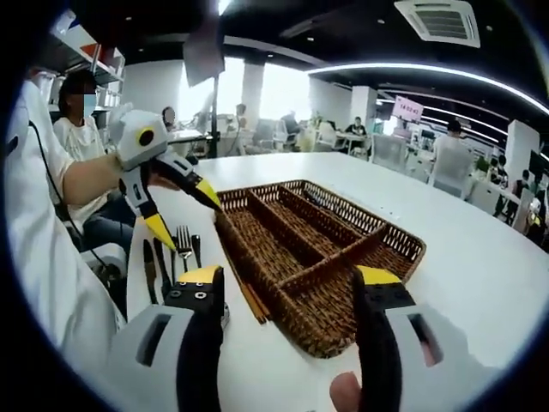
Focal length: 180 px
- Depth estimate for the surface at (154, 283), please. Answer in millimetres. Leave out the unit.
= 180
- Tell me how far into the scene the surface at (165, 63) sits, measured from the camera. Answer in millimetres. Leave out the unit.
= 2491
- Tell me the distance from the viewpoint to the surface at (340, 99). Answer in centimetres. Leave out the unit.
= 455.8
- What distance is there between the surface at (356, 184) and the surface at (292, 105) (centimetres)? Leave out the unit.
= 405.8
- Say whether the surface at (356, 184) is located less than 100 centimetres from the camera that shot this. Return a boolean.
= true
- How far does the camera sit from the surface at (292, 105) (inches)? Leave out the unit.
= 159.1
